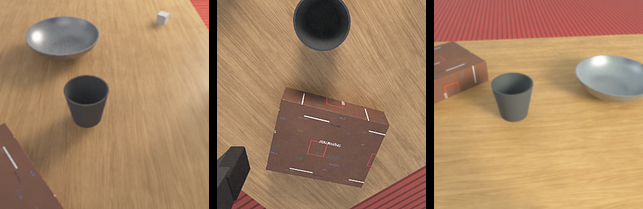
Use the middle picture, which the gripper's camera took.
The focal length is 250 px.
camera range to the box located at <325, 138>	0.484 m
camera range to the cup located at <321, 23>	0.439 m
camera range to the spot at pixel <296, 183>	0.613 m
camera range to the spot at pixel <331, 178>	0.530 m
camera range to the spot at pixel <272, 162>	0.513 m
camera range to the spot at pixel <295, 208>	0.653 m
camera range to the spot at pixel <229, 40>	0.461 m
